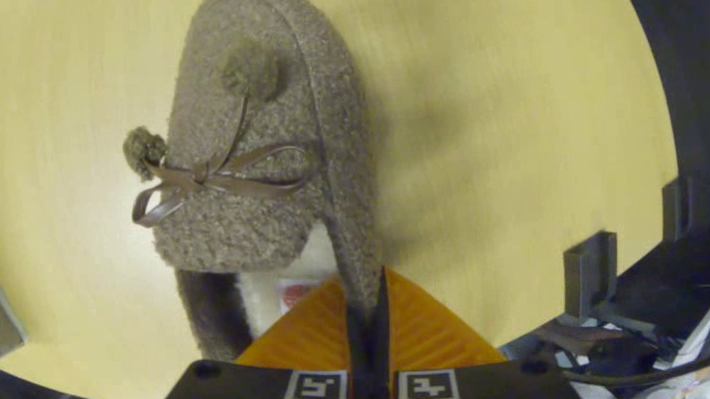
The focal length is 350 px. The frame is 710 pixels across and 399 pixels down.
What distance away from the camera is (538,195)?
247mm

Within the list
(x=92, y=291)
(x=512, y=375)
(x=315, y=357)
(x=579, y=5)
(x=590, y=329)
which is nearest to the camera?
(x=512, y=375)

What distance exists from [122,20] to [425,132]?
0.235m

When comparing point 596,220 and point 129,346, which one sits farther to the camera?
point 596,220

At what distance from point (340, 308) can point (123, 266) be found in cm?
16.8

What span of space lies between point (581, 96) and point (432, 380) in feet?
0.938

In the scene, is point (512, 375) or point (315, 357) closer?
point (512, 375)

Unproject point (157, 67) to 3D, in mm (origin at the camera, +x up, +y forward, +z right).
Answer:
(91, 188, -130)

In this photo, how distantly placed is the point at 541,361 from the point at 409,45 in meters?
0.222

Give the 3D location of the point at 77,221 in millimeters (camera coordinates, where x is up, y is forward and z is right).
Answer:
(-28, 189, -190)

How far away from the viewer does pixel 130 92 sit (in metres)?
0.187

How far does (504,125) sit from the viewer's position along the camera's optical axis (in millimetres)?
236

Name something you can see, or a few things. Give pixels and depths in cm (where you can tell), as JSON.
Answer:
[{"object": "brown fuzzy slipper", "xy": [261, 138]}, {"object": "yellow table", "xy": [495, 64], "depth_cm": 23.0}]

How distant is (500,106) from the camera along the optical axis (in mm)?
234

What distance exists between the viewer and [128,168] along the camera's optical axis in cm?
19.3

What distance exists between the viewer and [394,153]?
22.4 cm

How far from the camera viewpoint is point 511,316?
0.840 feet

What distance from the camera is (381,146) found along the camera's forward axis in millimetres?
222
